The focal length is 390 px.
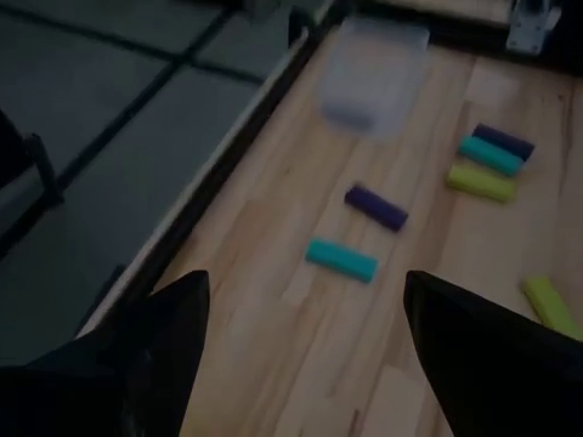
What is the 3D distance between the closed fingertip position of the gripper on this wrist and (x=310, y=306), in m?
0.31

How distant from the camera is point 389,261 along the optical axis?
444mm

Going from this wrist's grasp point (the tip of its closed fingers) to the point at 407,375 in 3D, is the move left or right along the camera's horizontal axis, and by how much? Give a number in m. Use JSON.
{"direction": "right", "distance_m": 0.105}

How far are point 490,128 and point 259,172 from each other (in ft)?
1.03

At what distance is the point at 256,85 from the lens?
6.180 feet

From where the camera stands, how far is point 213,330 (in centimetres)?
39.8

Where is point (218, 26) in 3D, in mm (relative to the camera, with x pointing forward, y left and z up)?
(2170, 410, 1072)

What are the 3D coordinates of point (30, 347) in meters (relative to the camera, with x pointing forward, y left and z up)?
(1.196, 0.828, -0.412)

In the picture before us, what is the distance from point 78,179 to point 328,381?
1539 mm

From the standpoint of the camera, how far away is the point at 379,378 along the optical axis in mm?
374

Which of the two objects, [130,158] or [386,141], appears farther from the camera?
[130,158]

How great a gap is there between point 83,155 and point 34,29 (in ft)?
3.72

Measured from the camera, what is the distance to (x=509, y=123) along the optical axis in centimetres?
56.6

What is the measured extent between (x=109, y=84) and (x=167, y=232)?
1.78m

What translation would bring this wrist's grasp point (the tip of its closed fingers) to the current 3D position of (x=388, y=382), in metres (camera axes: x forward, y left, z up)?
(0.263, -0.086, -0.135)

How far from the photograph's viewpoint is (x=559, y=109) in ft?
1.91

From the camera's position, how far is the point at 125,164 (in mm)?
1611

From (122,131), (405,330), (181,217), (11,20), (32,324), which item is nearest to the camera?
(405,330)

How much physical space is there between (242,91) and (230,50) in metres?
0.35

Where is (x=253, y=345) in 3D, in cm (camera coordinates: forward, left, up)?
(39.0, 3.9, -12.7)

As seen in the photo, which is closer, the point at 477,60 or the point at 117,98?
the point at 477,60

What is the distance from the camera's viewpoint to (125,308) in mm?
397

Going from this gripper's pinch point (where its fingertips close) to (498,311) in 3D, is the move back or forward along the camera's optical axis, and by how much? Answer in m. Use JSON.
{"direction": "back", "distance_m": 0.029}

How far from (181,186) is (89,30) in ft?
4.34

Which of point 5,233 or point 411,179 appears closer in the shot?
point 411,179

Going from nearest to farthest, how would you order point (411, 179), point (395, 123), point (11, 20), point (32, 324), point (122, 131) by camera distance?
point (411, 179) → point (395, 123) → point (32, 324) → point (122, 131) → point (11, 20)

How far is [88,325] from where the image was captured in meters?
0.39
